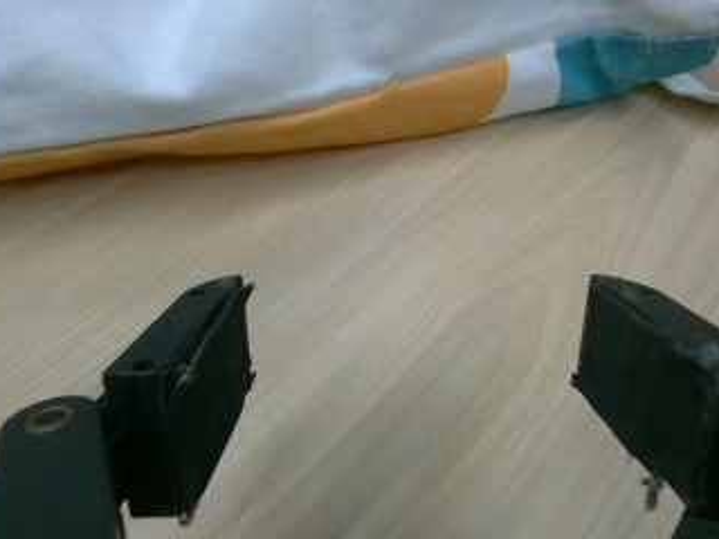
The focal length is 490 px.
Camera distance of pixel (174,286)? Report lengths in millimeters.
199
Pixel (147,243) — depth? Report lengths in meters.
0.21
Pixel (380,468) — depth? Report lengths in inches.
7
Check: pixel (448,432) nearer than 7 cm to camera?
No
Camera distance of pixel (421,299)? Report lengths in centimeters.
20
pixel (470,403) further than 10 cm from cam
Yes
